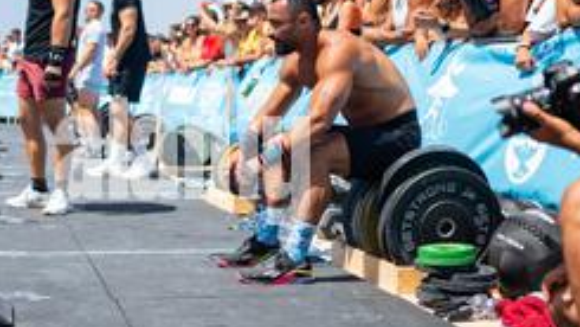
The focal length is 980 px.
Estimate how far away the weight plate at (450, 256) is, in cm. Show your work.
Edges: (415, 256), (479, 255)
Real size: about 33.3 cm
Size in pixels = sqrt((479 - 415)^2 + (256 - 255)^2) = 64 px
Depth = focal length * real size / size in pixels = 980 * 33.3 / 64 = 509.9 cm
